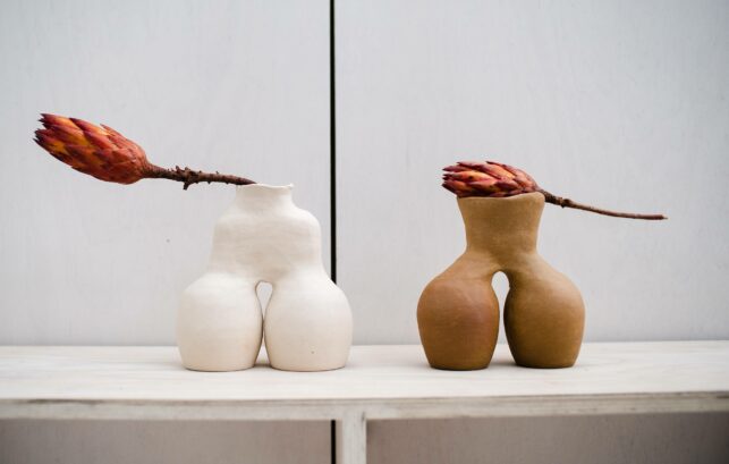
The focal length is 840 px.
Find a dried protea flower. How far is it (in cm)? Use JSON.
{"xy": [509, 186], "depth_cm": 71.3}
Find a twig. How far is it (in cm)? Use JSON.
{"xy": [594, 209], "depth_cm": 75.7}
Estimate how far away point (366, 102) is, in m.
0.910
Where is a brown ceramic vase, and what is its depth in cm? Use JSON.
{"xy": [476, 302], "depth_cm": 69.3}
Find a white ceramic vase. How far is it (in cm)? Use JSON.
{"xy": [293, 300], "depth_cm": 70.5}
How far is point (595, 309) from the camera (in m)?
0.923
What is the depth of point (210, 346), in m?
0.695
